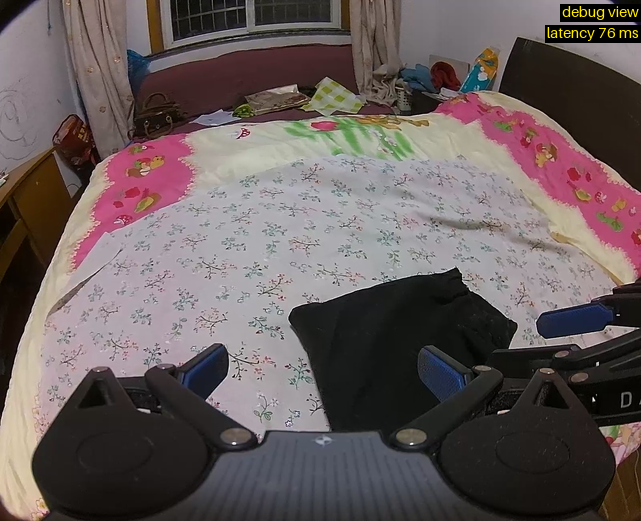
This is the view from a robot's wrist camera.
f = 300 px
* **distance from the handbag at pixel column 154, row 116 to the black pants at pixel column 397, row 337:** 189.0 cm.
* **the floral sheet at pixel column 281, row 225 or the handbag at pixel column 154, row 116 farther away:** The handbag.
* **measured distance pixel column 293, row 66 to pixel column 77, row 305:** 194.0 cm.
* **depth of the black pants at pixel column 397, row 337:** 33.3 cm.
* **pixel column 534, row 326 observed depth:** 39.4 cm.
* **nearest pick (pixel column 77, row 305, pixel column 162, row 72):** Pixel column 77, row 305.
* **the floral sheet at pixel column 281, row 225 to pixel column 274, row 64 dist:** 170.6 cm.
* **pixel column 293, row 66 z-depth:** 164.4 cm.
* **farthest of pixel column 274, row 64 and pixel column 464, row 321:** Pixel column 274, row 64.
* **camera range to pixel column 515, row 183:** 72.3 cm.
